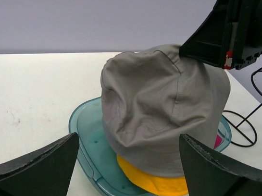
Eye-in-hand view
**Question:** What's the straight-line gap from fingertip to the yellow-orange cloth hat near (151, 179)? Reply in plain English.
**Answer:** The distance separating the yellow-orange cloth hat near (151, 179) from the fingertips is 18.2 cm.

